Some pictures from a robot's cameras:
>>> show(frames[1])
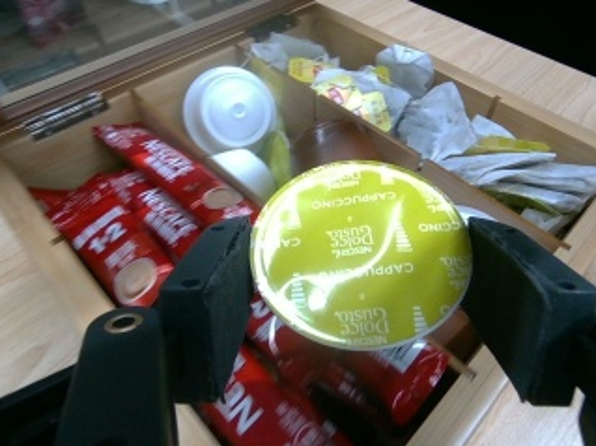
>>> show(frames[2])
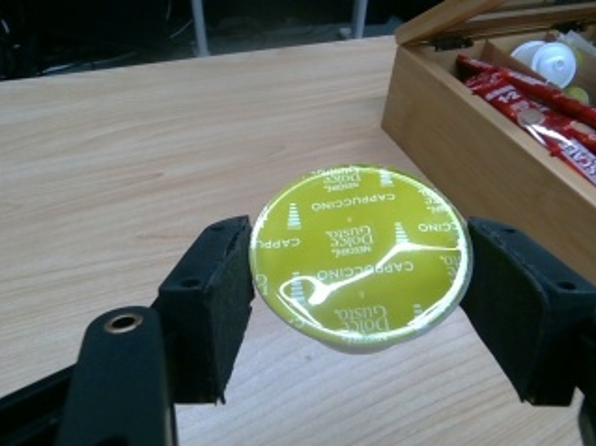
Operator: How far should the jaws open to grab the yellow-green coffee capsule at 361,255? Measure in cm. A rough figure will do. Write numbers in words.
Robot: five centimetres
